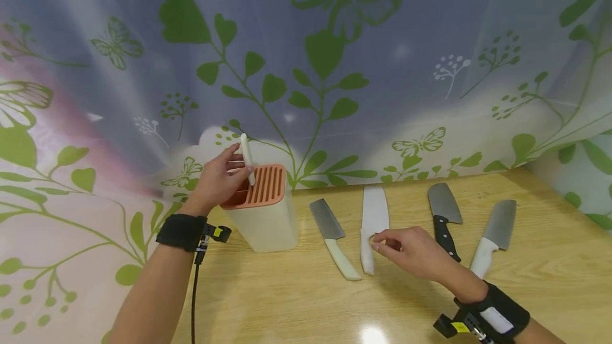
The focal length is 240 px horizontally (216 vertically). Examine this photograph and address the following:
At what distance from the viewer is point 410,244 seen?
0.372 m

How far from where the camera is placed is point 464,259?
19.56 inches

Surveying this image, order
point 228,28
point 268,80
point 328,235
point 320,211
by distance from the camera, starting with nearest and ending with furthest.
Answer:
point 228,28 → point 268,80 → point 328,235 → point 320,211

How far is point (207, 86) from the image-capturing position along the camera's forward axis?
1.615ft

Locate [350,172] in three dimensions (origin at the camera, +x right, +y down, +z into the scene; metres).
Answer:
(0.116, 0.001, 0.637)

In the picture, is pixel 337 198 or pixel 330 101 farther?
pixel 337 198

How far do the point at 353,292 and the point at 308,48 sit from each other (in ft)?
1.675

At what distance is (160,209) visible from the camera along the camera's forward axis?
23.80 inches

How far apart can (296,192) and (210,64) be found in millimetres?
442

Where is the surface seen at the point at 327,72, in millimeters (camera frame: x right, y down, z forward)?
(39, -199, 431)

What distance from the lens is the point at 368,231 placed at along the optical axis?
22.94 inches

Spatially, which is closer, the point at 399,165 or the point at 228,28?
the point at 228,28

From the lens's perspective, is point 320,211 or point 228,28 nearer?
point 228,28

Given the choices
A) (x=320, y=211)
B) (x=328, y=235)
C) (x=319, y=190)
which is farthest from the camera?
(x=319, y=190)

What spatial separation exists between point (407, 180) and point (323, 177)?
253mm

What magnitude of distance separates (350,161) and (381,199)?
0.157 metres

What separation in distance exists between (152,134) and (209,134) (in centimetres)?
12.2

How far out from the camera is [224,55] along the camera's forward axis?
41.9cm

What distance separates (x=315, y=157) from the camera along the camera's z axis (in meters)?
0.601

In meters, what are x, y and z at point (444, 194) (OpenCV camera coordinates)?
(0.370, 0.066, 0.642)

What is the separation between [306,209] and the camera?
671mm

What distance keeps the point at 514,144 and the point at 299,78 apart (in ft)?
1.797

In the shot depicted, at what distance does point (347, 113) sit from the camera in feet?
1.634
